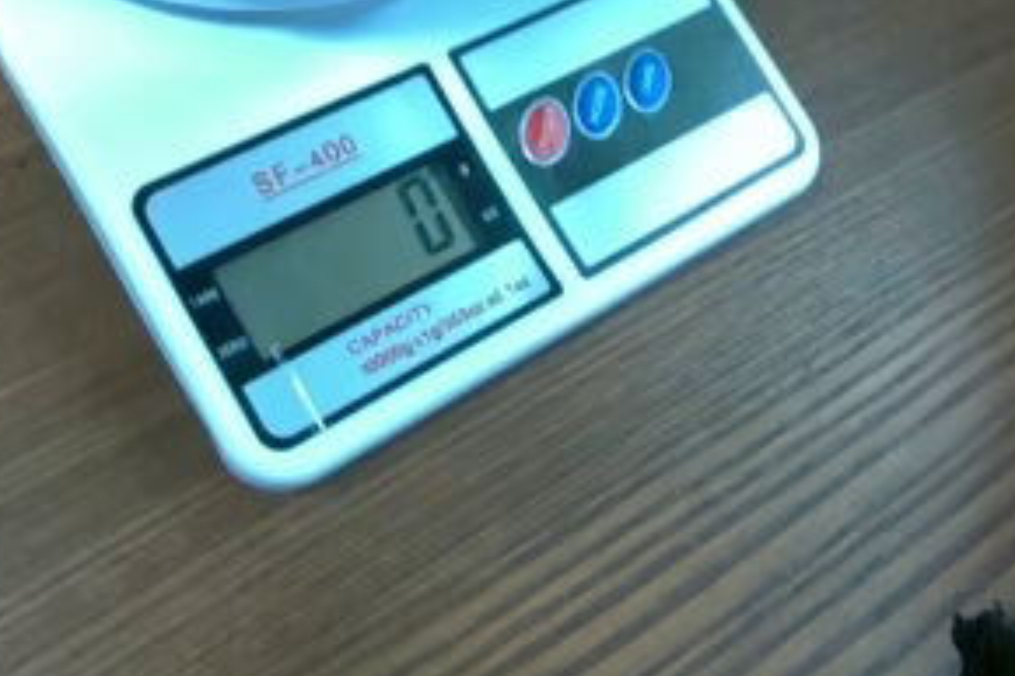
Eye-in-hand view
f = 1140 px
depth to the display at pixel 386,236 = 22.4 cm
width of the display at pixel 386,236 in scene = 1.9 cm
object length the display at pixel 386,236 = 5.1 cm
